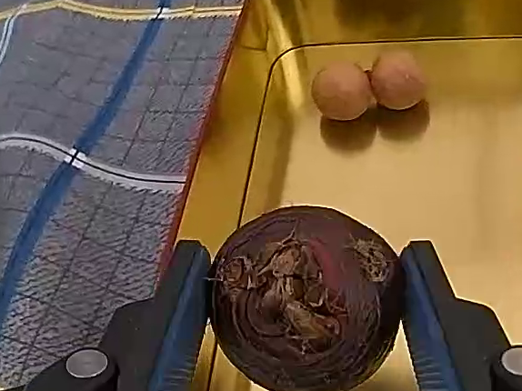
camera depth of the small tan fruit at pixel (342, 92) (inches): 8
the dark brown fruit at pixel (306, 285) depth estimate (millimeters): 104
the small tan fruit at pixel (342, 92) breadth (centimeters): 2
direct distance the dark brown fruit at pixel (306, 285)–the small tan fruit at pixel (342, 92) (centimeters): 12
